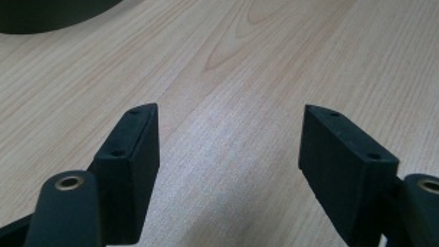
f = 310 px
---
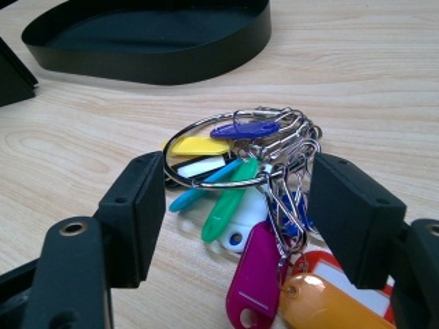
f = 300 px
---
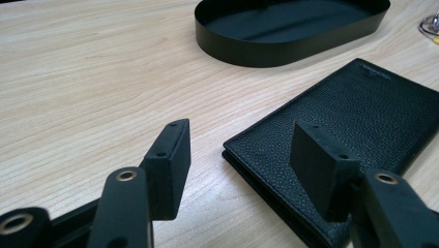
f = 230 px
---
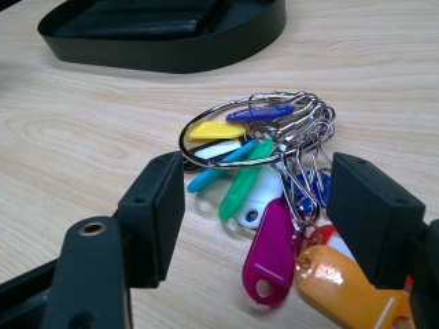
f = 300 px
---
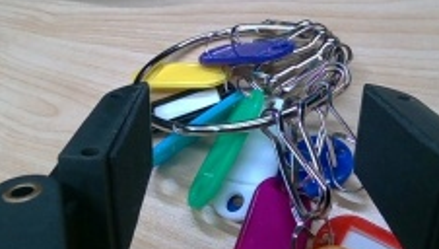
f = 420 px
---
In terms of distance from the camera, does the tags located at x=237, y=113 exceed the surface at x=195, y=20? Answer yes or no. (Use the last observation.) no
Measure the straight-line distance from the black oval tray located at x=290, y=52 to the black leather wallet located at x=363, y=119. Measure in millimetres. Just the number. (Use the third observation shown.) 107
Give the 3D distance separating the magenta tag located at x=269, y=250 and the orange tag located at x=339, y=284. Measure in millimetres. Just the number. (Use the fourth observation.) 29
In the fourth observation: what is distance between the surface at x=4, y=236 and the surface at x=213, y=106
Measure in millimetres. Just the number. 154
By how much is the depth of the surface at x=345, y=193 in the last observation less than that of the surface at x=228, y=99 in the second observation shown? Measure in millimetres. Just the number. 80
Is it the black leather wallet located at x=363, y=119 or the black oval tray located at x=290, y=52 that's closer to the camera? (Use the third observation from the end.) black leather wallet
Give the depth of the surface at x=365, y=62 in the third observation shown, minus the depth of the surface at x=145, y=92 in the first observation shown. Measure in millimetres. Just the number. 65
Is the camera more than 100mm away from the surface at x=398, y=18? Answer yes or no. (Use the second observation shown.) yes
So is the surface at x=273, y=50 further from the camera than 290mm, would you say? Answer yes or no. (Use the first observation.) no
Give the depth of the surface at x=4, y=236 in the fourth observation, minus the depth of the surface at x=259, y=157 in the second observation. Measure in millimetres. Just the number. 27
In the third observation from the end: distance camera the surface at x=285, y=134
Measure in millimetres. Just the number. 168
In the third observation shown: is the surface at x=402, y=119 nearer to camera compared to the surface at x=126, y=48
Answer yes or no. yes
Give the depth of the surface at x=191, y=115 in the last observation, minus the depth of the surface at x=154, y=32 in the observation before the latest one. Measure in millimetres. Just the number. -121
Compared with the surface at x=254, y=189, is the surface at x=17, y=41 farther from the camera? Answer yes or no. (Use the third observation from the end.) yes
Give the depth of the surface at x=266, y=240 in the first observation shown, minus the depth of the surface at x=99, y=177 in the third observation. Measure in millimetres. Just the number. -35
